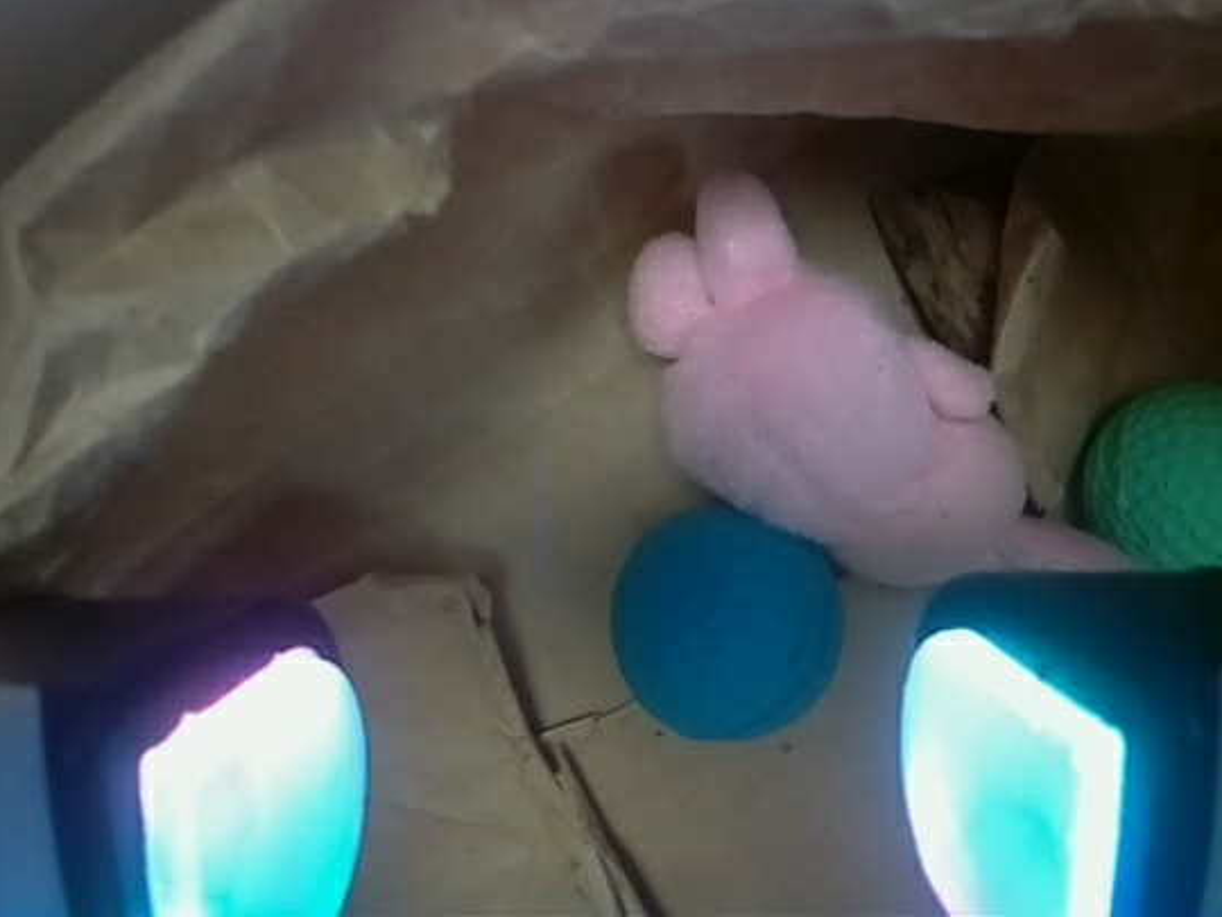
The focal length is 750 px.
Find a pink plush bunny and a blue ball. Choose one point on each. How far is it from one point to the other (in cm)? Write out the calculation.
Pink plush bunny: pixel (824, 410), depth ≈ 10.4 cm
Blue ball: pixel (727, 626), depth ≈ 11.5 cm
Difference across the image ≈ 3.6 cm
Depth difference = 11.5 − 10.4 = 1.1 cm
Straight-line distance = √(difference across the image² + depth difference²) = √(3.6² + 1.1²) = 3.8 cm
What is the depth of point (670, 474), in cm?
14.3
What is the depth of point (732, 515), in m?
0.121
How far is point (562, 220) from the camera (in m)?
0.126
